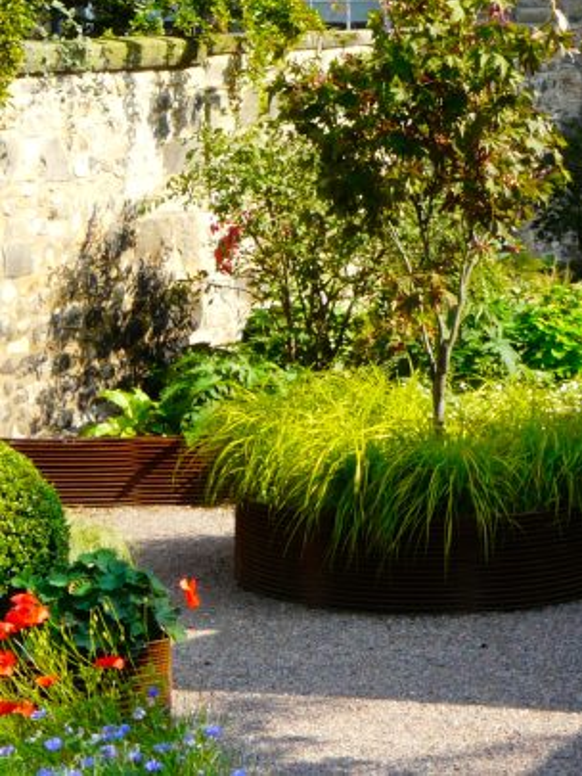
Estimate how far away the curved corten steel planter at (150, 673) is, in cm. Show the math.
Opposite edges: (168, 637), (167, 709)
Actual span ~ 23.3 cm
Span in pixels = sqrt((168 - 167)**2 + (709 - 637)**2) = 72 px
Focal length ~ 2090 px
Depth = focal length * actual span / span in pixels = 2090 * 23.3 / 72 = 676.3 cm
